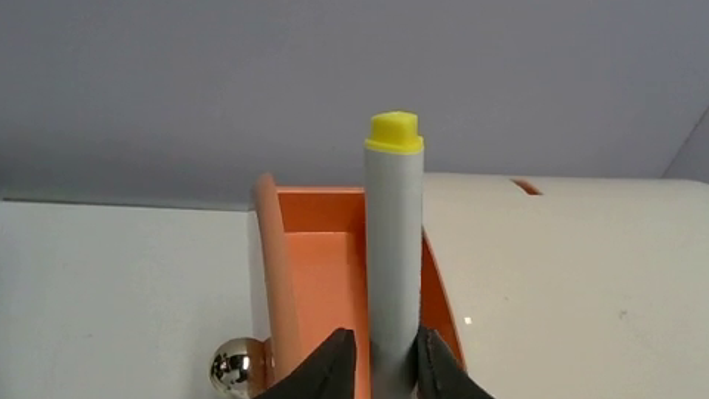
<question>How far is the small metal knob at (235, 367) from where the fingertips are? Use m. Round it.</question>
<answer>0.07 metres, roughly.</answer>
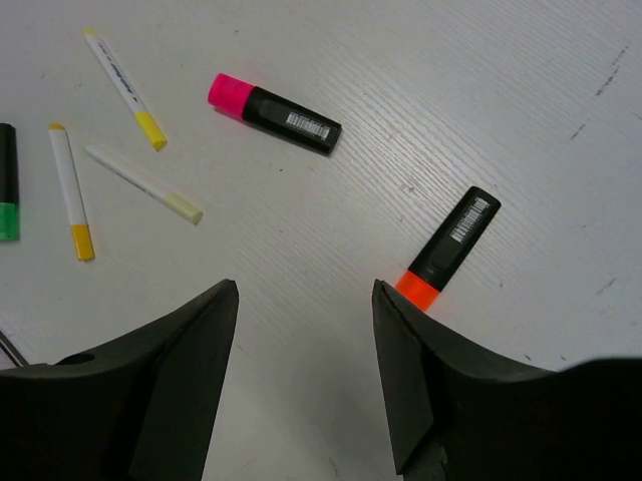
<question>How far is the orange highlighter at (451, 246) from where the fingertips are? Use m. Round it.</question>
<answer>0.15 metres, roughly.</answer>
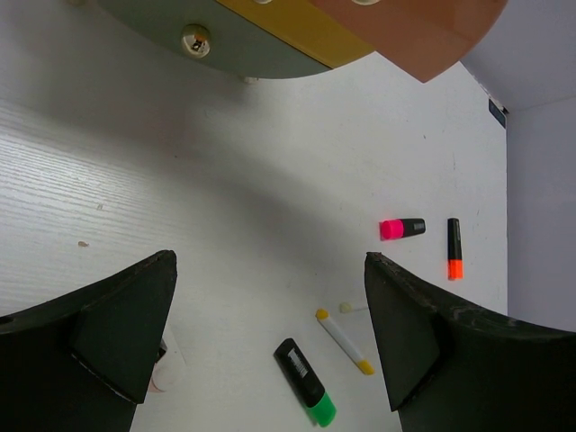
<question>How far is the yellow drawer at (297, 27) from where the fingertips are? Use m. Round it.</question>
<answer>0.18 metres, roughly.</answer>
